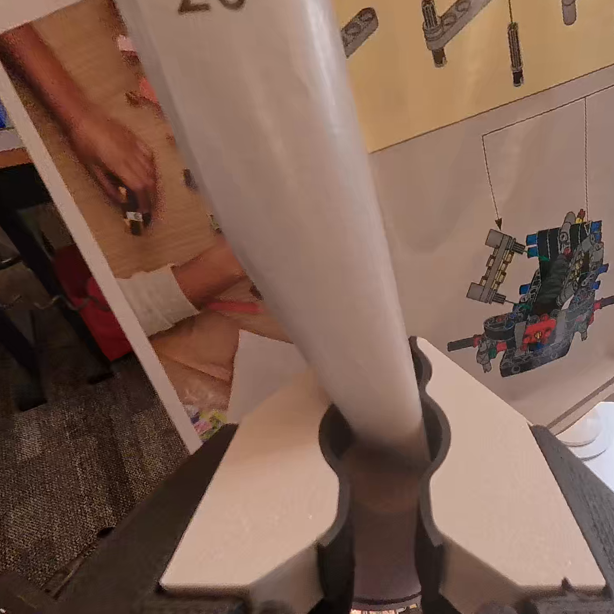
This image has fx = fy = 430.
The point at column 186, row 333 is it farther from camera than the point at column 256, row 146? Write 1 for yes and 0 for no. 1
Distance of the point at column 316, row 225 from the lens? Reply in plain English. The distance between the lens and the point at column 316, row 225 is 77 millimeters.
Report the depth value at the point at column 252, row 31. Reply in plain English. The estimated depth of the point at column 252, row 31 from the camera is 68 millimeters.
How far is the point at column 256, row 146 located from the point at column 316, row 225? Reply in plain English. The direct distance between the point at column 256, row 146 and the point at column 316, row 225 works out to 14 millimeters.
Compared with the point at column 97, row 201, is the point at column 315, row 588 farther from the camera? Write 1 for yes and 0 for no. 0
